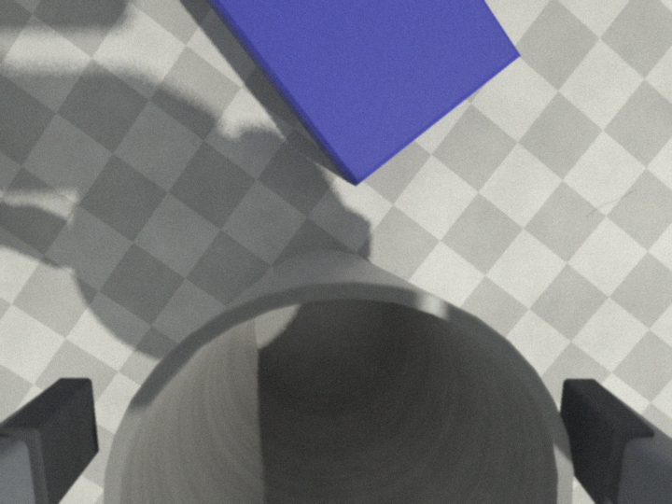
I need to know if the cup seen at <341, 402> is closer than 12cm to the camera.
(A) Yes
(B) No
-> B
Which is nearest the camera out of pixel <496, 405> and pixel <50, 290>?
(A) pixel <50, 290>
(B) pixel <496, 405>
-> B
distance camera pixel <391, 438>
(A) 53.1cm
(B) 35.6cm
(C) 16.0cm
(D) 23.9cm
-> C
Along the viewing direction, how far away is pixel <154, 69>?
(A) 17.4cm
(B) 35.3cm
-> A
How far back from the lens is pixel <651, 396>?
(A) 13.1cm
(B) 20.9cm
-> B
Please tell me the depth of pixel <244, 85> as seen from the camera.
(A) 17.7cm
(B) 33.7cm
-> A
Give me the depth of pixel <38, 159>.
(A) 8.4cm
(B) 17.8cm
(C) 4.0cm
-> B
